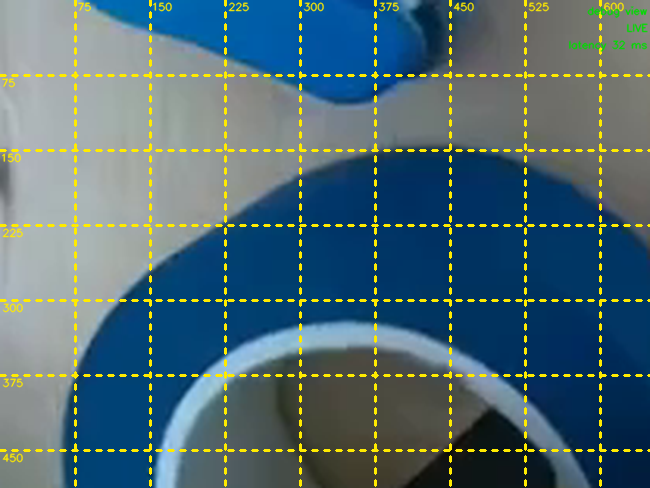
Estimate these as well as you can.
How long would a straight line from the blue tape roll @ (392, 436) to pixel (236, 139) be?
3.5 cm
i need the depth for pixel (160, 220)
11.2 cm
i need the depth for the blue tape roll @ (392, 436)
11.1 cm
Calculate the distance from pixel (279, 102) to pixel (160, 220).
1.9 cm
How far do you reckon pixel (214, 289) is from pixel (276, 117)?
2.1 cm
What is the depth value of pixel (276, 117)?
10.3 cm
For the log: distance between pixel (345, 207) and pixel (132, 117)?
2.9 cm
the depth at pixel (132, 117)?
10.9 cm
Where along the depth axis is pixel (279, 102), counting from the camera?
10.2 cm
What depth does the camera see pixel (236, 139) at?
10.5 cm
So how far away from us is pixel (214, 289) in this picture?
9.0 cm
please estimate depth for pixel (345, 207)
9.0 cm
